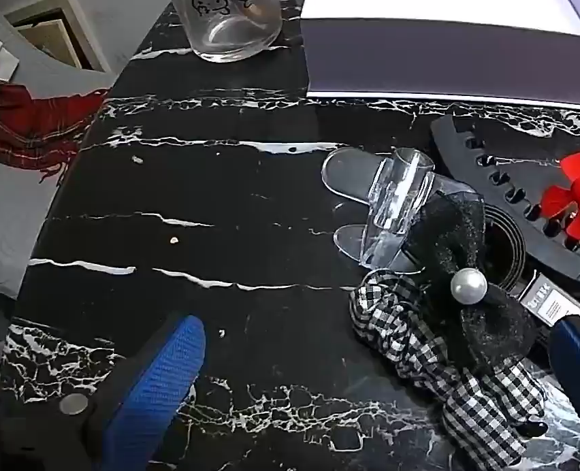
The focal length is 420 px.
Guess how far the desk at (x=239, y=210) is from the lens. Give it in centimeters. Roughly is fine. 22cm, roughly.
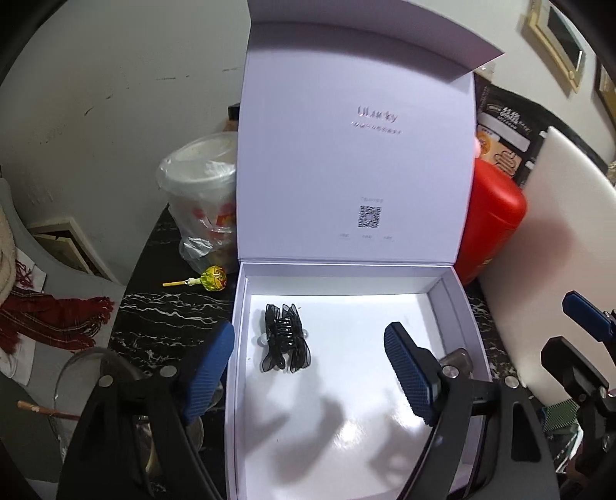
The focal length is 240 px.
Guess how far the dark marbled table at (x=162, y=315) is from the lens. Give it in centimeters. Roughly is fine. 22cm, roughly.
